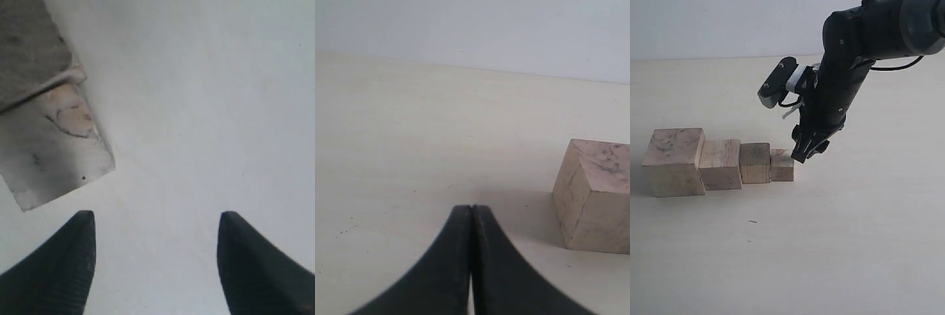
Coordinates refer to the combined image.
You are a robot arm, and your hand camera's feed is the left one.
Q1. What side-to-side motion aligns the claw with the smallest cube at (51, 147) (centimetres)?
A1. Left: 3.9 centimetres

Q2. How much should the hand move up or down, in its own frame, to line up with the smallest cube at (51, 147) (centimetres)?
A2. Up: 2.8 centimetres

Q3. How far forward, along the gripper's axis, is the smallest cube at (51, 147) from the tips of the jaws (centimetres)?
A3. Roughly 1.4 centimetres

